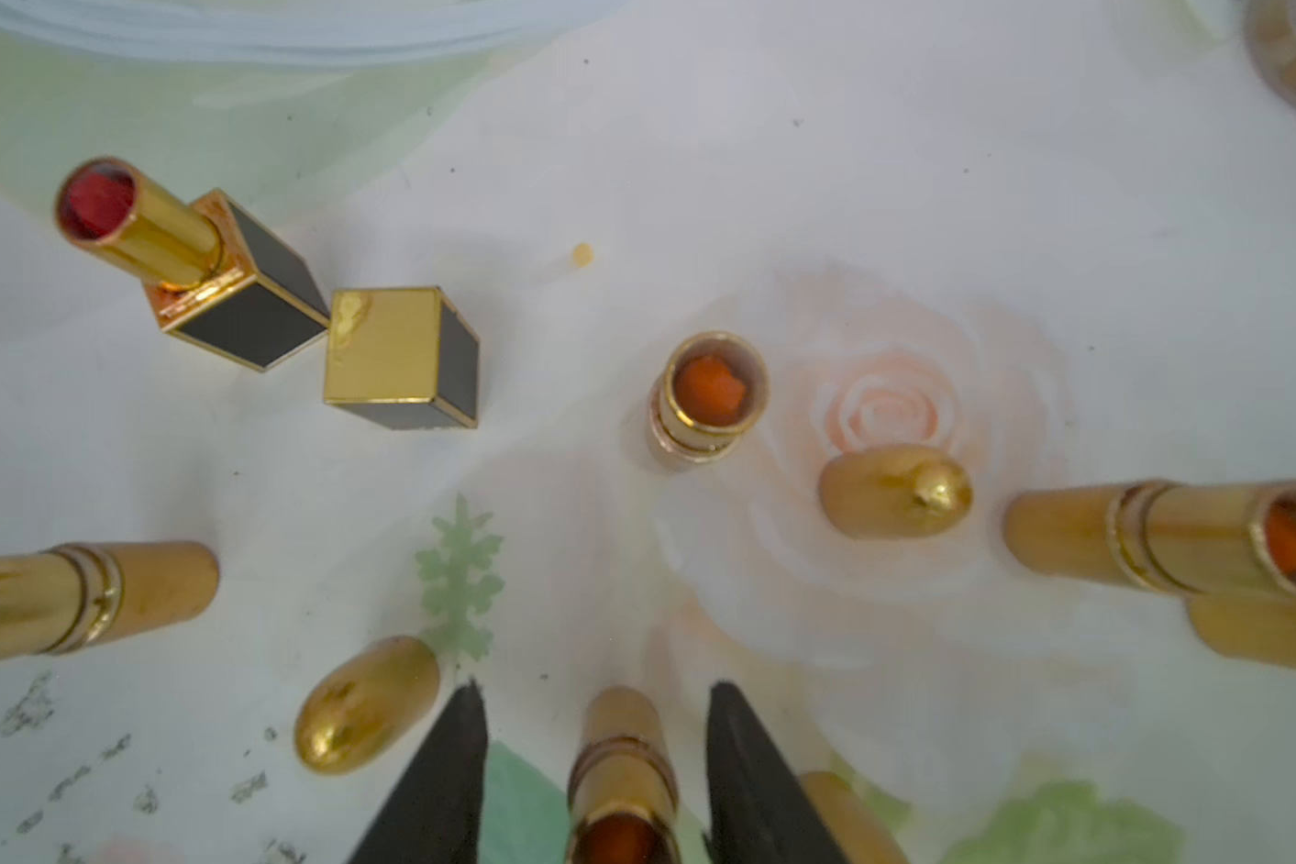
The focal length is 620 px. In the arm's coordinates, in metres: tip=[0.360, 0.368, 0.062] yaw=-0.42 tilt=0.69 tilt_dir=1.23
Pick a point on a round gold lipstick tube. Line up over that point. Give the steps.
Round gold lipstick tube: at (620, 774)
Spot straight below the gripper: (611, 642)
Offset right in the picture ≈ 0.004 m
Offset up in the picture ≈ -0.010 m
Picture right, in the arm's axes = (cos(yaw), sin(yaw)) = (cos(-0.42), sin(-0.42)) = (0.913, -0.408)
Picture up, in the arm's axes = (-sin(yaw), cos(yaw)) = (0.408, 0.913)
Move = offset right * picture right + offset up * picture up = 0.004 * (0.913, -0.408) + (-0.010) * (0.408, 0.913) = (0.000, -0.011) m
Target = tip + move = (0.360, 0.368) + (0.000, -0.011) = (0.360, 0.357) m
Distance to move = sqrt(0.000^2 + (-0.011)^2) = 0.011 m
Lined up to begin with (within 0.02 m)? 0.011 < 0.02, so yes
